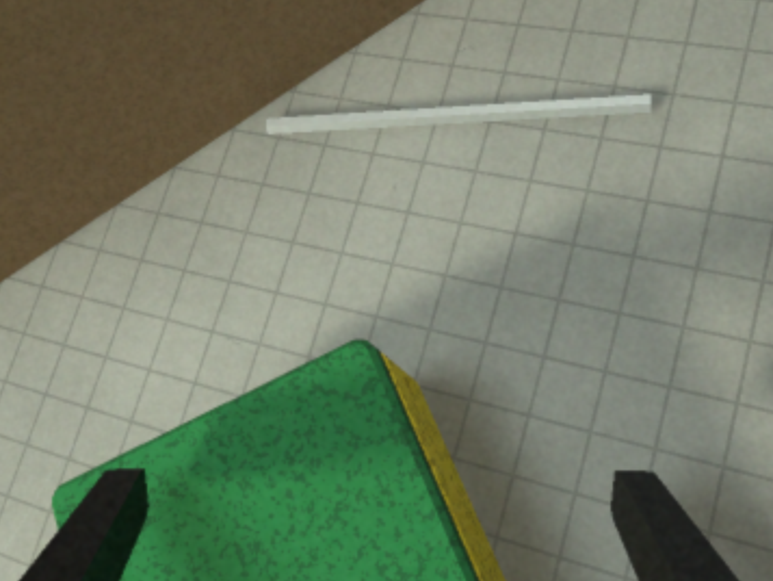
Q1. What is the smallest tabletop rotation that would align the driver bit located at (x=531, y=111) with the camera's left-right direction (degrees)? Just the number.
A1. 4

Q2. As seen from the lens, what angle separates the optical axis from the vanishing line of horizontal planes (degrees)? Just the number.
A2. 68

